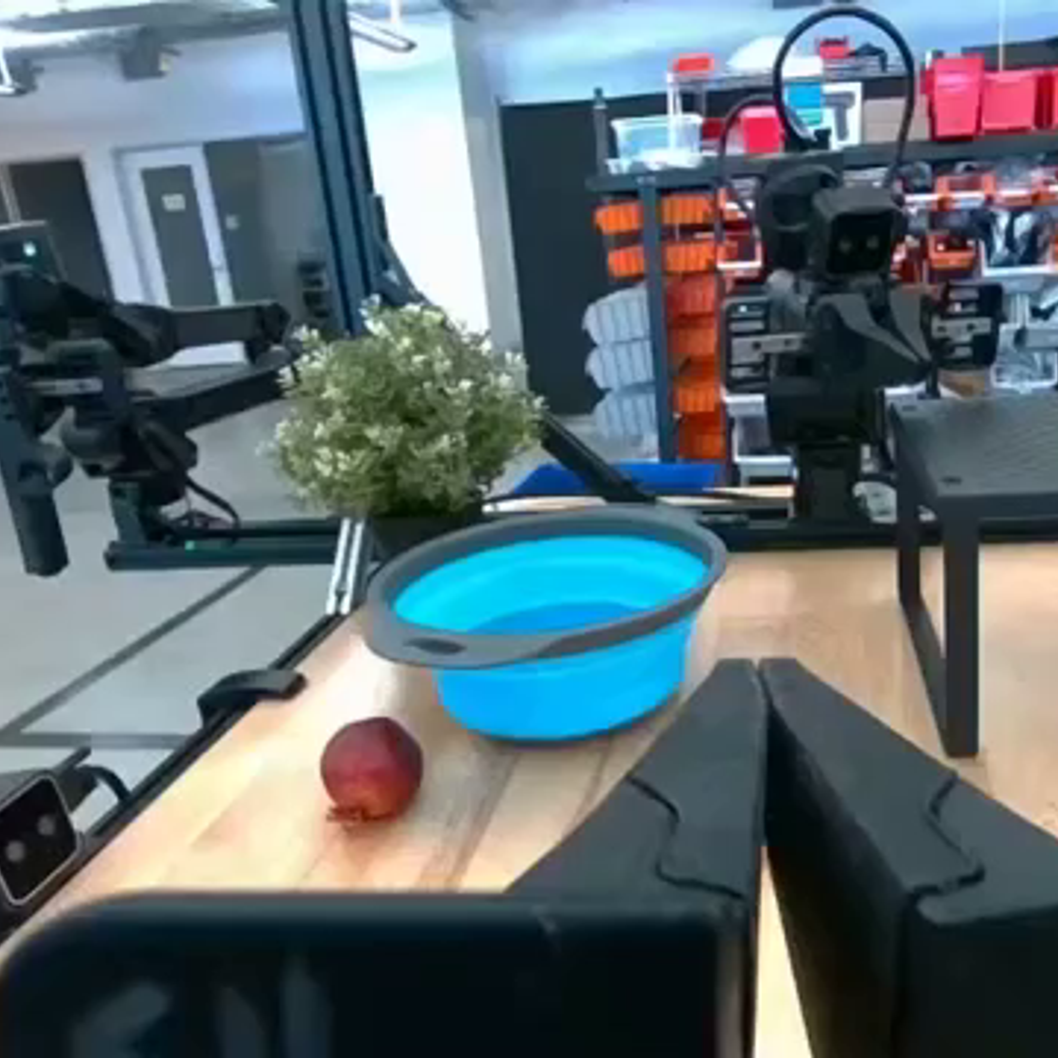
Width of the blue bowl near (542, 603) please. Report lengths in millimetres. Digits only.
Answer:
164
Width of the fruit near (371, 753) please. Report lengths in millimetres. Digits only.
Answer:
46
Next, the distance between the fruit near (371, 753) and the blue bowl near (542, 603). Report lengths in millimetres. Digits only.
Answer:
181
